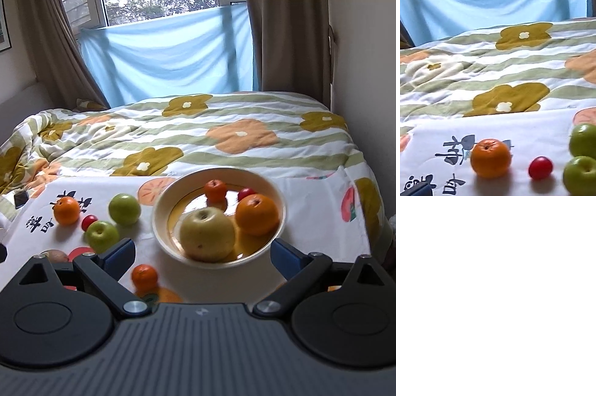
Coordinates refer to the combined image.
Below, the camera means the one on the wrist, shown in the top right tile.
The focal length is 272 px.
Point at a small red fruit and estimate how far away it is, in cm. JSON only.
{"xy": [541, 167], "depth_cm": 35.7}
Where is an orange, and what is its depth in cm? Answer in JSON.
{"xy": [490, 157], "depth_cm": 36.2}
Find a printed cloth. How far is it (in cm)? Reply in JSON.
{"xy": [465, 132], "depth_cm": 47.1}
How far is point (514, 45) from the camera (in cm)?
120.6
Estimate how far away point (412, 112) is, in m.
0.934
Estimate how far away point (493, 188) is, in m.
0.366
